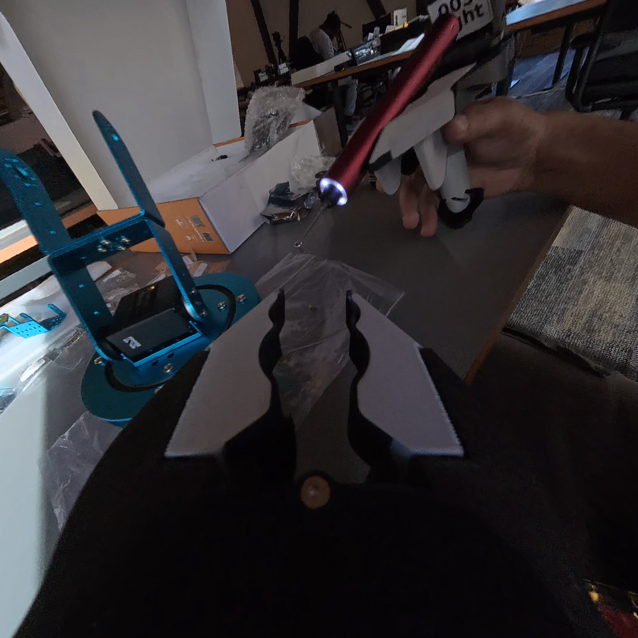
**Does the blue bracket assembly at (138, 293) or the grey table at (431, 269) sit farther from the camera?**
The grey table

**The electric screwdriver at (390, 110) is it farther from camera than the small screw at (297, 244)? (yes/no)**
No

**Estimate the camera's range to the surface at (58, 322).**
Roughly 15.5 in

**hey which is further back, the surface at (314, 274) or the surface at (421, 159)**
The surface at (314, 274)

